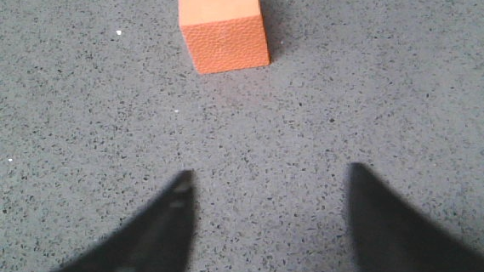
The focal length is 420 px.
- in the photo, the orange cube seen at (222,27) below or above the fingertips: Above
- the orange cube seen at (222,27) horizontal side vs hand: Left
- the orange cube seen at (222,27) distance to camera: 0.298 m
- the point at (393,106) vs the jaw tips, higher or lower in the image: Higher
